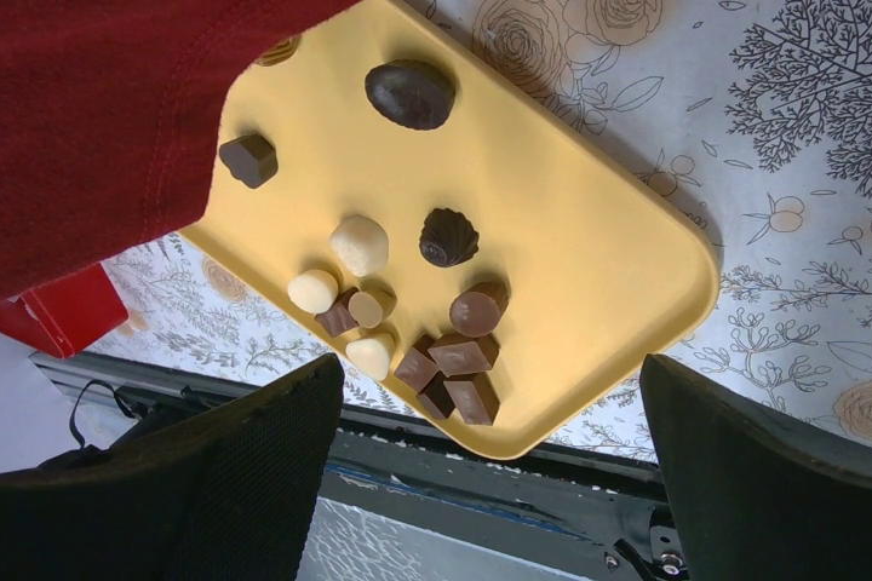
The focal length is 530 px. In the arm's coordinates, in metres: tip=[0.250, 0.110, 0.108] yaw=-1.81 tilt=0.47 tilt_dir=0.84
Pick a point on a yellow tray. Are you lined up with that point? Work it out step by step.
Yellow tray: at (584, 230)
Going straight down, the gripper lands at: (593, 205)
Offset right in the picture ≈ -0.003 m
Offset up in the picture ≈ -0.013 m
Picture right, in the arm's axes = (cos(yaw), sin(yaw)) = (cos(-1.81), sin(-1.81)) = (-0.237, -0.972)
Picture up, in the arm's axes = (-sin(yaw), cos(yaw)) = (0.972, -0.237)
Move = offset right * picture right + offset up * picture up = -0.003 * (-0.237, -0.972) + (-0.013) * (0.972, -0.237) = (-0.012, 0.006) m
Target = tip + move = (0.250, 0.110) + (-0.012, 0.006) = (0.238, 0.116) m
Length of the move = sqrt((-0.012)^2 + 0.006^2) = 0.013 m
Lined up (within 0.02 m)? 0.013 < 0.02, so yes
